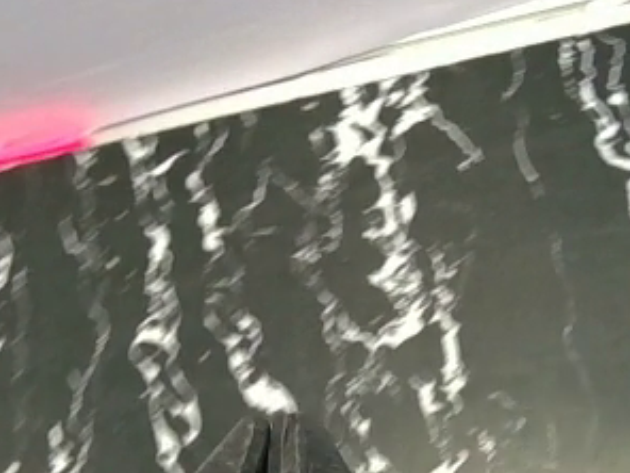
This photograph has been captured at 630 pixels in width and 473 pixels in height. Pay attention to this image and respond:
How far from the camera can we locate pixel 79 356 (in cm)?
48.3

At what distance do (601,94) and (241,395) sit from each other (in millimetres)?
252

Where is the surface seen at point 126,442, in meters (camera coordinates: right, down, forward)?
(-0.105, 0.114, 0.457)

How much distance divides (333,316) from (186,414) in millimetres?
97

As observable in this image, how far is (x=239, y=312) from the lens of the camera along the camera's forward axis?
467mm

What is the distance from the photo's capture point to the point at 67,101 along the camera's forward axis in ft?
1.724

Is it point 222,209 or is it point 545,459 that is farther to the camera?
point 222,209

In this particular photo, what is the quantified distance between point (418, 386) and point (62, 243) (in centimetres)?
23.5

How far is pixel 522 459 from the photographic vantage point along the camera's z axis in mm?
401

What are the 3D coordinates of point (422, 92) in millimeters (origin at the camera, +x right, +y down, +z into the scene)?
(61, -80, 486)

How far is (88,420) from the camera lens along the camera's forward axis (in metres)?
0.467

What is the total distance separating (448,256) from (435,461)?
0.108 metres

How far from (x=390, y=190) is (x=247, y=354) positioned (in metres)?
0.120

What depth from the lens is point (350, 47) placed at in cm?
50.2

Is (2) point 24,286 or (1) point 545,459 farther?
(2) point 24,286

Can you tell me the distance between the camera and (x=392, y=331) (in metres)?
0.441

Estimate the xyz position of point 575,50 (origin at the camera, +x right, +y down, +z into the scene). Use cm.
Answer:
(14.3, -10.1, 47.1)

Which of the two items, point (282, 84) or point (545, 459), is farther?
point (282, 84)

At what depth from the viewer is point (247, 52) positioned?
504mm

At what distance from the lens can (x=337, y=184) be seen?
1.574ft

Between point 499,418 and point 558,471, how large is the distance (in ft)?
0.126
